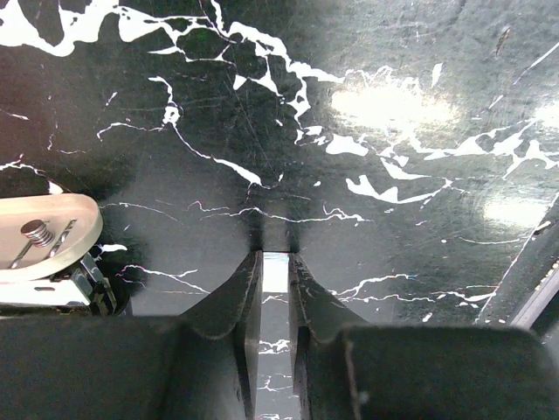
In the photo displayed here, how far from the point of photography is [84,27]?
98 millimetres

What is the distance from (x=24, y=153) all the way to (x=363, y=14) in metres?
0.124

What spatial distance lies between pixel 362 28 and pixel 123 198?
0.340 feet

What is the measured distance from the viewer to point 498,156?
0.123 meters

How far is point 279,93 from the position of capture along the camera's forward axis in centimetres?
10.9

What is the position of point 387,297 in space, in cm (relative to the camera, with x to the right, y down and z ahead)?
(5.2, 4.1, 16.7)

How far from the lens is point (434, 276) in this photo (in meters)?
0.159

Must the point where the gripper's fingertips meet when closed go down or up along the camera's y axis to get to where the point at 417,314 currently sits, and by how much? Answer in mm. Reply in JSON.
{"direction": "down", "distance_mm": 33}

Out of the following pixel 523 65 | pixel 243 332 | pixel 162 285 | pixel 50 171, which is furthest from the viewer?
pixel 162 285

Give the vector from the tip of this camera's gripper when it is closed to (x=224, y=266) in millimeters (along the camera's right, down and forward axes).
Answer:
(-23, 5, 5)

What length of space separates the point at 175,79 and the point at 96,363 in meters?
0.095

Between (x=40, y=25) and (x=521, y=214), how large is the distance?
18.2 cm

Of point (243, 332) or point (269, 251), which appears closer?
point (243, 332)

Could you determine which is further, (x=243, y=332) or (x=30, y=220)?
(x=30, y=220)

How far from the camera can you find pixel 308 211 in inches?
5.38

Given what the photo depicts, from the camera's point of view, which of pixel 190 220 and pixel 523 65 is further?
pixel 190 220

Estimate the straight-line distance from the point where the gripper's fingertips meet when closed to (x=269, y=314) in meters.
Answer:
0.041

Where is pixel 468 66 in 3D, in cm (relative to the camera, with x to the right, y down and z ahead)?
(5.8, -4.5, 10.5)

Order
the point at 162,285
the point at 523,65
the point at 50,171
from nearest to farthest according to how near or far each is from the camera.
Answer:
the point at 523,65
the point at 50,171
the point at 162,285

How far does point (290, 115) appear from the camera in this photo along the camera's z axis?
0.114 meters

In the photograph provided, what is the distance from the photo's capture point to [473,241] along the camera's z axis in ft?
0.480

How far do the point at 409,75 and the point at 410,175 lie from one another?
0.037 metres

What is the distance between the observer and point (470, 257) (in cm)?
15.2

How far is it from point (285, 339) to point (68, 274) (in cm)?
11.3

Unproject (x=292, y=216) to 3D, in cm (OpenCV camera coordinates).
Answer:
(0.5, 0.1, 13.8)

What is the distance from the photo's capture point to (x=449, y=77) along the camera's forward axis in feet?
0.350

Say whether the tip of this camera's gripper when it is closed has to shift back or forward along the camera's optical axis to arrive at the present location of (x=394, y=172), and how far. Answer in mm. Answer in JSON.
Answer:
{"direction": "back", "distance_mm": 22}
